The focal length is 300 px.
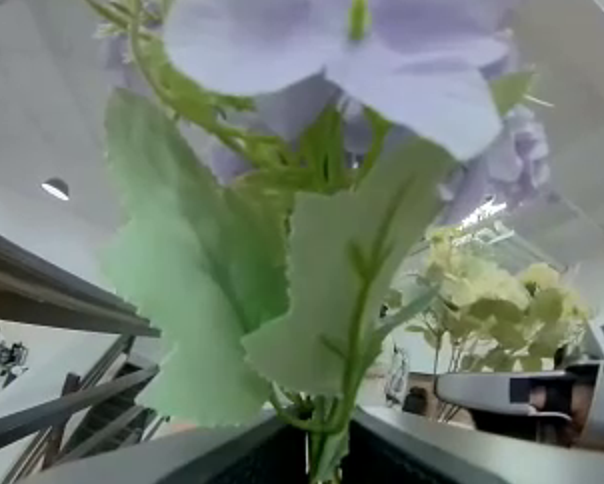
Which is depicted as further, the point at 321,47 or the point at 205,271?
the point at 205,271

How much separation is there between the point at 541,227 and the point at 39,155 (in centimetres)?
672.1

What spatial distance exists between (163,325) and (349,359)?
5.3 centimetres

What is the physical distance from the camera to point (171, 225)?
0.081 metres

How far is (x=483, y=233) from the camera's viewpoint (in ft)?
9.615

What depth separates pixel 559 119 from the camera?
1.904m

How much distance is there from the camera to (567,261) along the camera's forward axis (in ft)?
9.800

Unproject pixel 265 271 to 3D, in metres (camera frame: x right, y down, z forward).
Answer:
(-0.011, 0.008, 0.088)

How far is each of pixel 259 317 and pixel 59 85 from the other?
4.812 m

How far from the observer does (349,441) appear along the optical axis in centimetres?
8.7

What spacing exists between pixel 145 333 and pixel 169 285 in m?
0.934

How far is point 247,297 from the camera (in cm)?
8.6

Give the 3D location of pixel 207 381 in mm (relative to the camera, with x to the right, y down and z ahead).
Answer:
(-27, 40, 79)

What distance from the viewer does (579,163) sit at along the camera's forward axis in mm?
2094

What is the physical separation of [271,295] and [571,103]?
2883mm

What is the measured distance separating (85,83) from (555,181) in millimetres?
5287

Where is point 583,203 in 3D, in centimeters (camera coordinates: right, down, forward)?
(281.3, -44.0, 236.2)

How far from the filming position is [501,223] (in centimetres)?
287.8

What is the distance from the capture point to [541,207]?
8.482ft
